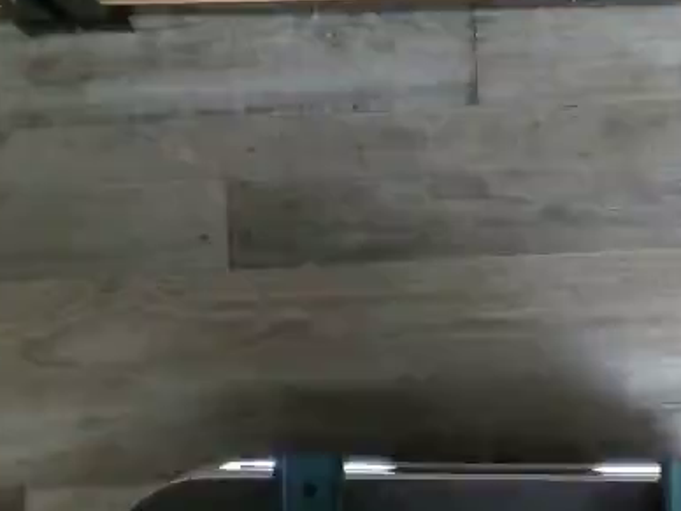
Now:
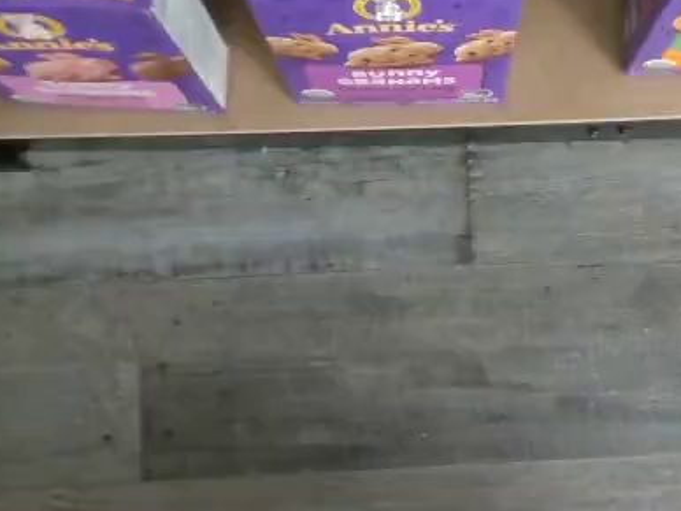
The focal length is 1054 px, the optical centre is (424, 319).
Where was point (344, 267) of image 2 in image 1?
[380, 108]
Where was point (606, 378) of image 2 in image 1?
[579, 192]
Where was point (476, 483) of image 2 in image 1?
[480, 272]
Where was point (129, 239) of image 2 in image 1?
[213, 86]
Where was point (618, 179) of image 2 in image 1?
[592, 38]
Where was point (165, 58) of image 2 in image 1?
out of view
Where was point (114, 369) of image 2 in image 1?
[206, 186]
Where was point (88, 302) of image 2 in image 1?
[184, 135]
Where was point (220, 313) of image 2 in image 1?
[285, 143]
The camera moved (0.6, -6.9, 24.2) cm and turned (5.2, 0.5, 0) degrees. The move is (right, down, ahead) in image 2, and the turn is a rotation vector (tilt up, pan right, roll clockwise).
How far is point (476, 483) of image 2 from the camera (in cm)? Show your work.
In image 1: (480, 272)
Lens distortion: small
Corrected for the turn = (480, 272) rotated by (-5.2, -0.5, 0) degrees = (471, 368)
Disparity in y = 368 − 483 = -115 px
Pixels from centre = 368 − 319 = 49 px
Depth = (focal length × move down − pixels from centre × move ahead) / disparity = (1054 × (-6.9) − 49 × 24.2) / (-115) = (-7272.6 − 1185.8) / (-115) = -8458.4 / (-115) = 73.6 cm
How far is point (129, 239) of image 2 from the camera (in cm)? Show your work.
In image 1: (213, 86)
Lens distortion: small
Corrected for the turn = (213, 86) rotated by (-5.2, -0.5, 0) degrees = (207, 184)
Disparity in x = 207 − 129 = 78 px
Pixels from centre = 207 − 424 = -217 px
Depth = (focal length × move right − pixels from centre × move ahead) / disparity = (1054 × 0.6 − (-217) × 24.2) / 78 = (632.4 − (-5251.4)) / 78 = 5883.8 / 78 = 75.4 cm
